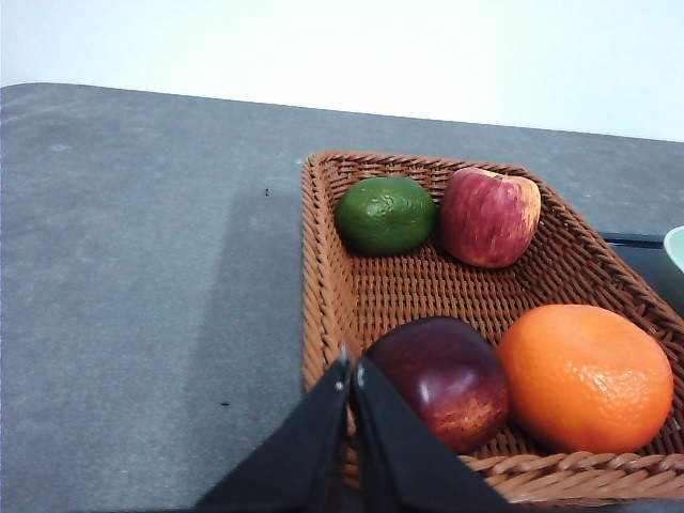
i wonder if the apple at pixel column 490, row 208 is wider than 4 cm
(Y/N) Y
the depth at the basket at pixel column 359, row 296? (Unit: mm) 326 mm
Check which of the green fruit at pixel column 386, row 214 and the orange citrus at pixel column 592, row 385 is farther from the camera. the green fruit
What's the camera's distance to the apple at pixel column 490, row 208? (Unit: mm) 334 mm
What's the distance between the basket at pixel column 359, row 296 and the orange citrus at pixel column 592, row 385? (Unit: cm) 15.7 cm
